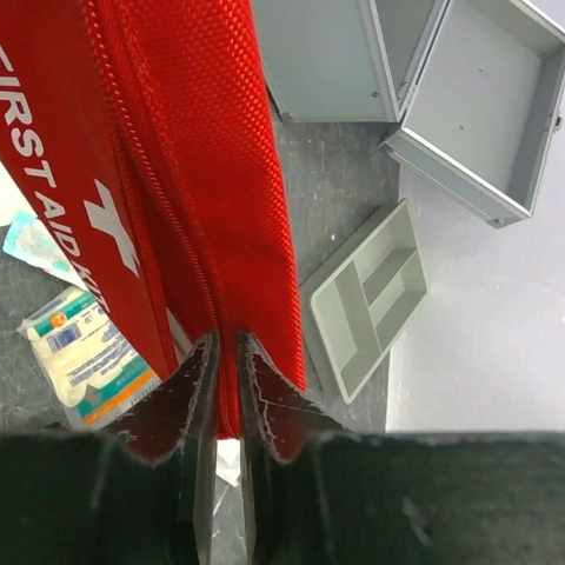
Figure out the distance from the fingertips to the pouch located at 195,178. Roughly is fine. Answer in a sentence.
Distance is 5 cm.

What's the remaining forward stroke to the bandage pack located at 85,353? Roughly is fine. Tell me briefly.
10 cm more.

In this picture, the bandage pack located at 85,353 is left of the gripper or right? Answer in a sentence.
The answer is left.

